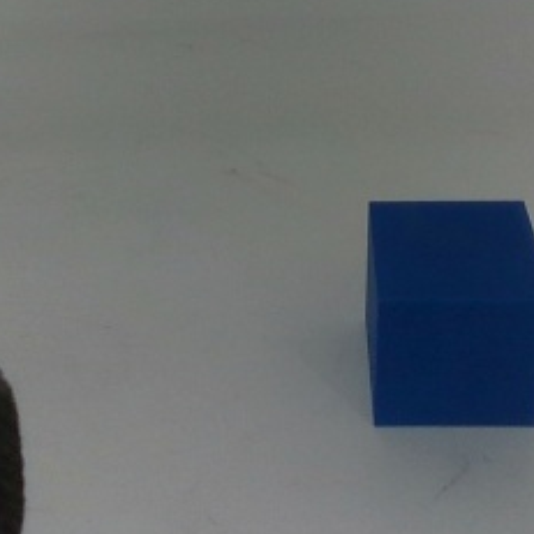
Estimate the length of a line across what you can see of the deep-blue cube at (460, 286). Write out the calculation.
True size ~ 6.8 cm
Edge pixels: (460, 202), (460, 424)
Size in pixels = 424 - 202 = 222 px
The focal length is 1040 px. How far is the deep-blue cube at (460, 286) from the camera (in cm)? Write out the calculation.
Distance = focal length * true size / size in pixels = 1040 * 6.8 / 222 = 31.9 cm
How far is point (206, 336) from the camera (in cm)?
36.1
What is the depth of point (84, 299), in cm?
37.8
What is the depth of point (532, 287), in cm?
29.8
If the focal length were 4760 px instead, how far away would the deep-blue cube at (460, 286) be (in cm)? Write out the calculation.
Distance = focal length * true size / size in pixels = 4760 * 6.8 / 222 = 145.8 cm
